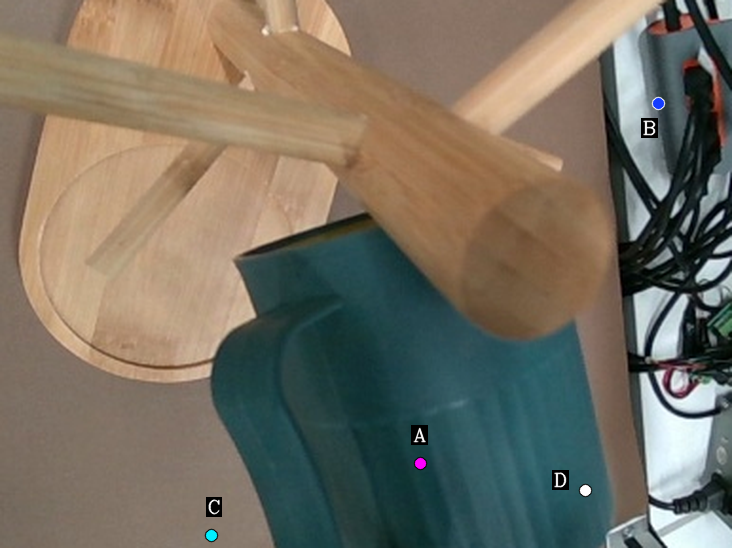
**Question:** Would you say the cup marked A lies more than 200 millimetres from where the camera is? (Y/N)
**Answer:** N

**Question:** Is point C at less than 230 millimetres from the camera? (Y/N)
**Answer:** N

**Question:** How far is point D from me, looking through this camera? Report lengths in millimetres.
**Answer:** 172 millimetres

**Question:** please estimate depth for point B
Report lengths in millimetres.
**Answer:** 442 millimetres

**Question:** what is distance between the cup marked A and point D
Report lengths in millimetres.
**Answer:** 44 millimetres

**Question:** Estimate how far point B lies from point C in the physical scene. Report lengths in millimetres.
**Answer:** 388 millimetres

